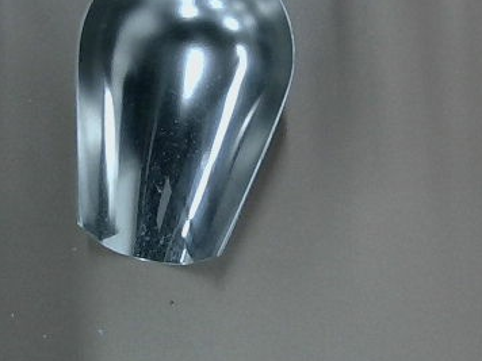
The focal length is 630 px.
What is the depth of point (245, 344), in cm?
31.5
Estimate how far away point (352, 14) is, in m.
0.326
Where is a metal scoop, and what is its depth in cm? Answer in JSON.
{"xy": [184, 106], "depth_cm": 29.0}
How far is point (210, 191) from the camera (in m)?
0.293
